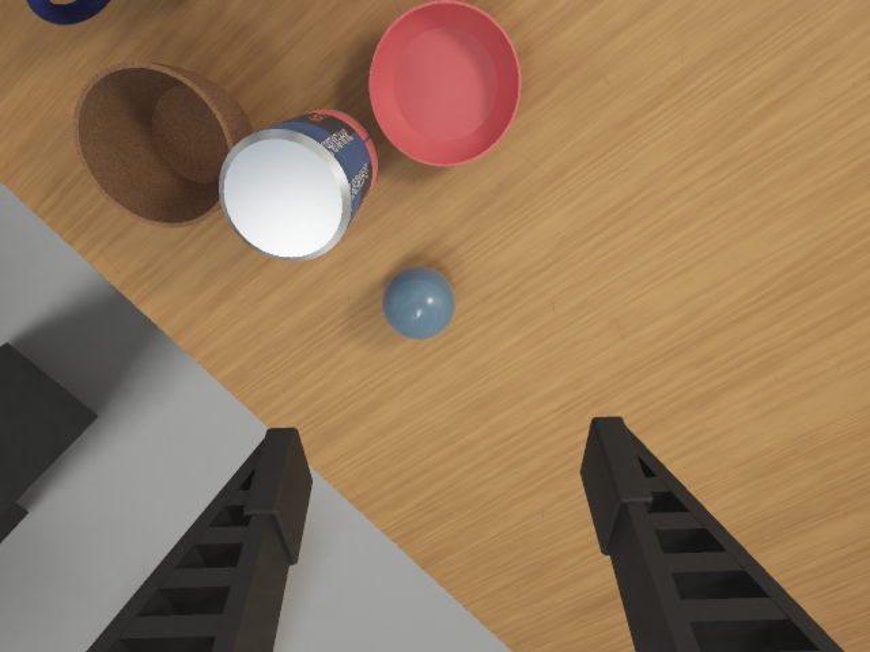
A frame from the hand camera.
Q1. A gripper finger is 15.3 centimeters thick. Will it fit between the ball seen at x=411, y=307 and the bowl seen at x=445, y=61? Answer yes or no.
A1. no

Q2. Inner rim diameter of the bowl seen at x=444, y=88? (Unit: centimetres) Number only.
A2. 8.9

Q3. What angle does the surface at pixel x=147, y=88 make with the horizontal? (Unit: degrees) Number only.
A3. 77

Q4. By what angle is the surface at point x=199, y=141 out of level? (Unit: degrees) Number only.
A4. 0

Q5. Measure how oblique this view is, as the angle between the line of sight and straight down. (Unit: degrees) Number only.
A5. 26

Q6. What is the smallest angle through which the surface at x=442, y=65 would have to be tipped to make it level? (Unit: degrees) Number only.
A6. 0

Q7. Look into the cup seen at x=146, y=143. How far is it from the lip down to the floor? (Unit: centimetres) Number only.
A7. 6.4

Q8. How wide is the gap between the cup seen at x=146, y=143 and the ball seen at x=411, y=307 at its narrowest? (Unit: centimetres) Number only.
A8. 11.6

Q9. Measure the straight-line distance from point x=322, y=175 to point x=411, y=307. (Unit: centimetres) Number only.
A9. 12.8

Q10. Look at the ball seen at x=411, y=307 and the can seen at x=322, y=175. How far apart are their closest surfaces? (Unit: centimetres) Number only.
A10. 5.5

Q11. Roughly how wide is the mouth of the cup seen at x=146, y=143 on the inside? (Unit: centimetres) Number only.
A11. 8.5

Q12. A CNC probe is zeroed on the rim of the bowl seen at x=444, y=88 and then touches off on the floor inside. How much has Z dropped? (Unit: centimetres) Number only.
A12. 2.4

